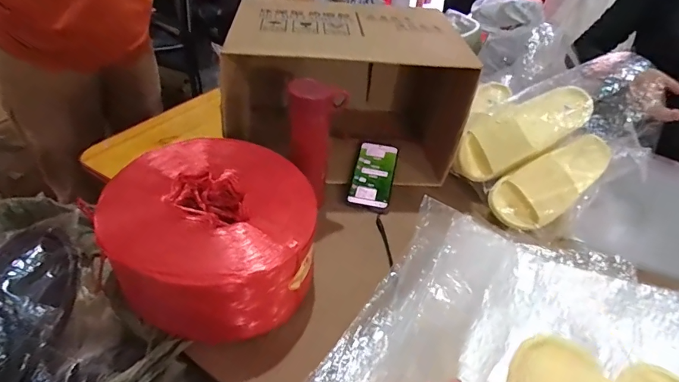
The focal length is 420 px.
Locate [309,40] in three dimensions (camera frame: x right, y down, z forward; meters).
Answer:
(-0.048, -0.242, 0.673)

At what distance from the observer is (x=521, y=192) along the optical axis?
28.39 inches

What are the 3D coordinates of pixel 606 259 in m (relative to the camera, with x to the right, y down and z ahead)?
(0.350, 0.090, 0.548)

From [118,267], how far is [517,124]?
26.52 inches

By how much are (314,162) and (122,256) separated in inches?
11.68

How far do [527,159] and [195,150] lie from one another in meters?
0.552

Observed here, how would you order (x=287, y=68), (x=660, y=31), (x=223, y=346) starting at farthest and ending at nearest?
(x=660, y=31) > (x=287, y=68) > (x=223, y=346)

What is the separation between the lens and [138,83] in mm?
1107

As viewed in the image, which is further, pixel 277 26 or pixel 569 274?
pixel 277 26

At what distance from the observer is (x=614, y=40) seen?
3.761 ft

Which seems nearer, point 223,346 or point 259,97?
point 223,346

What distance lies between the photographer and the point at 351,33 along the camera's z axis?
0.712m

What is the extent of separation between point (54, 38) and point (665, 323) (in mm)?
1146

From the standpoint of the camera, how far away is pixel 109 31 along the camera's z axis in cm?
92.8

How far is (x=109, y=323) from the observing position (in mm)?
580

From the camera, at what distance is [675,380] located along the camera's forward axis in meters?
0.438

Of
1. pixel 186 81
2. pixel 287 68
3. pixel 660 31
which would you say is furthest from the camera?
pixel 186 81

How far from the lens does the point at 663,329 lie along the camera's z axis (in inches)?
19.44

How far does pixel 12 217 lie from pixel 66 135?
591 millimetres

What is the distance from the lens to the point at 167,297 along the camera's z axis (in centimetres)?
59.2

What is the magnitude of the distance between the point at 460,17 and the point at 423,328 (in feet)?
4.268

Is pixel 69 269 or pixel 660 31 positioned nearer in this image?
pixel 69 269

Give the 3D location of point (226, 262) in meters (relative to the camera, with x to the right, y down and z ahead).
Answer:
(-0.133, 0.083, 0.490)
